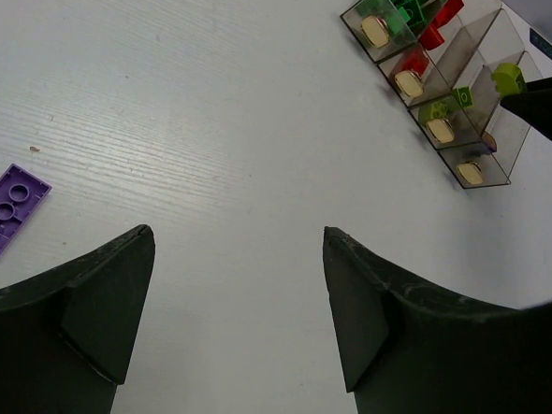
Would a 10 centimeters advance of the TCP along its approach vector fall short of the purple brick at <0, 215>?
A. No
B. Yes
A
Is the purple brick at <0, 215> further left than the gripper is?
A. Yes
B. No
A
